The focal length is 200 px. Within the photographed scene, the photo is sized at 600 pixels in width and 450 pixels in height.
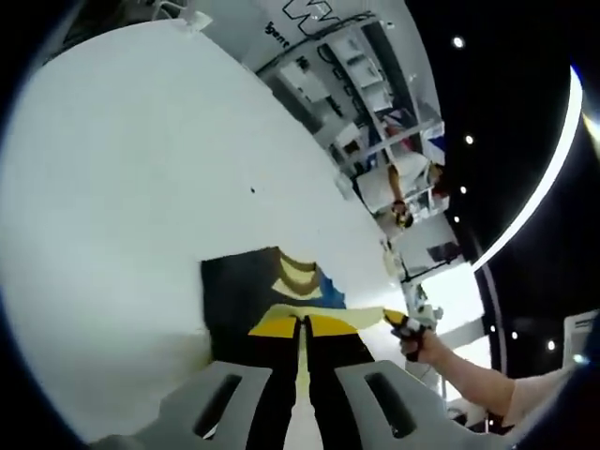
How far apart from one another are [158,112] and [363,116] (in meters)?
2.919

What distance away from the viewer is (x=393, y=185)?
4.725ft

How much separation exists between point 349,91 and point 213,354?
2830 millimetres

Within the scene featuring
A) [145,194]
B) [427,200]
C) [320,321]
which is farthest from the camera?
[427,200]

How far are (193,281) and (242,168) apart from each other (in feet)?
0.734

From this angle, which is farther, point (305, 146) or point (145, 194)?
point (305, 146)

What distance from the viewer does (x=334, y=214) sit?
69.8 cm

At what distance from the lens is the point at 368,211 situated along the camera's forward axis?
1648 mm

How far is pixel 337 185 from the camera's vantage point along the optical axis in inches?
36.33

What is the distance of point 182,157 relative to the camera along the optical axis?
0.222 m

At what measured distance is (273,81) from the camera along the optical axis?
1.513m

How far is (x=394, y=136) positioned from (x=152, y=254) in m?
2.652

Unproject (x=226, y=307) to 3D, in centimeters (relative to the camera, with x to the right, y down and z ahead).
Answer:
(-8.5, 9.2, 19.4)

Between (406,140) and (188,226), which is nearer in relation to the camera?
(188,226)

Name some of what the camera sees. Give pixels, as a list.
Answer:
- white table (122, 169)

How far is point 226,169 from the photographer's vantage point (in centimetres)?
29.6

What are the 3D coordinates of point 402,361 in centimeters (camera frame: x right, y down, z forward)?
(54.8, 75.9, 80.8)

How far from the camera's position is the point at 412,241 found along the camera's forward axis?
468.3 cm
